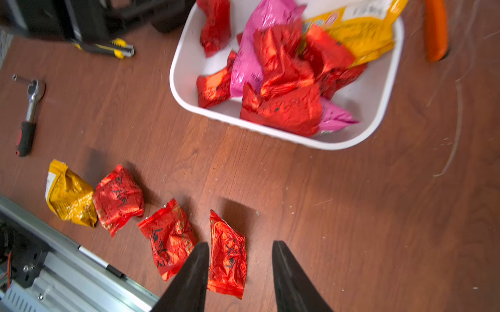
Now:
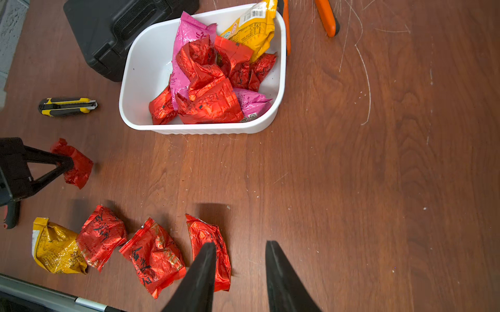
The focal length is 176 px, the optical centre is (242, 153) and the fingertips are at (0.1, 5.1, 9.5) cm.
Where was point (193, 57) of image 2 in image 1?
[281, 45]
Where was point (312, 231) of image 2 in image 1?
[343, 268]
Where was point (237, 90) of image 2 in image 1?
[321, 100]
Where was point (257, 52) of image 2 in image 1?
[357, 60]
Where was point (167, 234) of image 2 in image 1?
[186, 218]
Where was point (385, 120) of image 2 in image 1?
[463, 179]
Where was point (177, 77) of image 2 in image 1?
[245, 59]
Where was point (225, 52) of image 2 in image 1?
[320, 49]
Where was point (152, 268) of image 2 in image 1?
[168, 251]
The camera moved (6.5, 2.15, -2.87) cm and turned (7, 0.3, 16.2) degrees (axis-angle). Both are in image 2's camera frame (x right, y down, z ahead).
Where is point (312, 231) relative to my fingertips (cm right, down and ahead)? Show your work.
Same point in image 1: (343, 268)
Lens distortion: small
Without the rotation = (343, 268) rotated by (-7, -0.3, -16.2) degrees = (383, 264)
Disparity in x = 383 - 312 = 71 px
Pixels from centre = 383 - 242 = 141 px
Depth = (focal length · move right - pixels from centre · move ahead) / disparity = (176 · 6.5 - 141 · (-2.87)) / 71 = (1144 - (-404.67)) / 71 = 1548.67 / 71 = 21.8 cm
Right of the camera ≈ 8.8 cm
Down from the camera ≈ 9.0 cm
Offset = (right, down, depth) - fingertips = (8.8, 9.0, 21.8) - (0.1, 5.1, 9.5) = (8.7, 3.9, 12.3) cm
If I closed now, would that point be between the fingertips? no
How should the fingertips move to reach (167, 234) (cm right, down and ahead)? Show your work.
Same point in image 1: (186, 218)
Lens distortion: small
Without the rotation = (186, 218) rotated by (-7, -0.3, -16.2) degrees = (206, 258)
Disparity in x = 206 - 167 = 39 px
Pixels from centre = 206 - 242 = -36 px
Depth = (focal length · move right - pixels from centre · move ahead) / disparity = (176 · 6.5 - (-36) · (-2.87)) / 39 = (1144 - 103.32) / 39 = 1040.68 / 39 = 26.7 cm
Right of the camera ≈ -11.3 cm
Down from the camera ≈ 11.5 cm
Offset = (right, down, depth) - fingertips = (-11.3, 11.5, 26.7) - (0.1, 5.1, 9.5) = (-11.4, 6.4, 17.2) cm
If I closed now, would that point be between the fingertips? no
